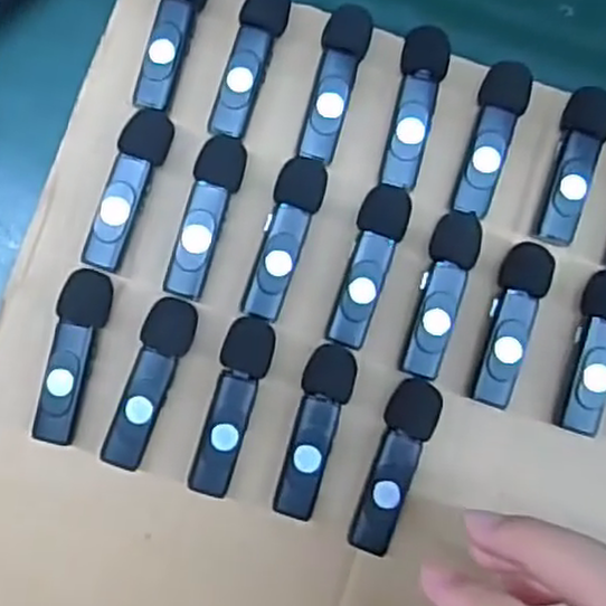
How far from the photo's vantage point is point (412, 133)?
31.1 centimetres

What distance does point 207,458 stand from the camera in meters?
0.302

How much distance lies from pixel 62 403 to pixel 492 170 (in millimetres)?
188

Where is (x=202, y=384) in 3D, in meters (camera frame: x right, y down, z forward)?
(-0.040, 0.030, 0.313)

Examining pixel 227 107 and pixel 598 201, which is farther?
pixel 598 201

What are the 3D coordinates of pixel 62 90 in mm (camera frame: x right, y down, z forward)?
(-99, -88, 312)

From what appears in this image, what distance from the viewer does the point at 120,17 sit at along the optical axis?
31.4 centimetres

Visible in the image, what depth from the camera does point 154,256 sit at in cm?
31.4

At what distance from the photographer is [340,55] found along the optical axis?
1.020 feet

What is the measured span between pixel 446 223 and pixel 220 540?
0.152 m

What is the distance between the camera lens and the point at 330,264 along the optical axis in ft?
1.051

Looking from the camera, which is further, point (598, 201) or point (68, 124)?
point (598, 201)

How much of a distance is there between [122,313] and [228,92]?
0.320 ft

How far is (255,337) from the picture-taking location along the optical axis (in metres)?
0.309

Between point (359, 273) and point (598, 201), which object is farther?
point (598, 201)

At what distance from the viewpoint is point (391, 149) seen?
31.3 cm

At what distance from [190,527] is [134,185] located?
13.3 centimetres

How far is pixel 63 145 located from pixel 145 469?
132mm

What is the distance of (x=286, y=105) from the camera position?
12.64 inches

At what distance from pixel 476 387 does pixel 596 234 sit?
0.086m

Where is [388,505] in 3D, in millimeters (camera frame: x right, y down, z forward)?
(31, 73, 308)
